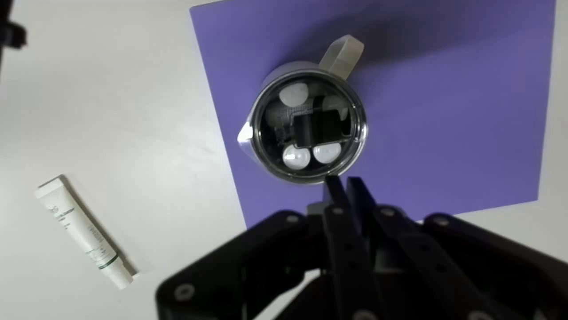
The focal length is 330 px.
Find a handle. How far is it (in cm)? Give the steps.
Position in the image: (341, 55)
Endpoints: (332, 73), (353, 37)
Span in the image = sqrt((353 - 332)^2 + (73 - 37)^2) = 42 px
True span ≈ 3.0 cm
Depth = focal length * true span / span in the image = 330 * 3.0 / 42 = 23.6 cm
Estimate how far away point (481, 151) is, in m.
0.343
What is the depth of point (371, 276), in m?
0.085
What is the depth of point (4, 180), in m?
0.344
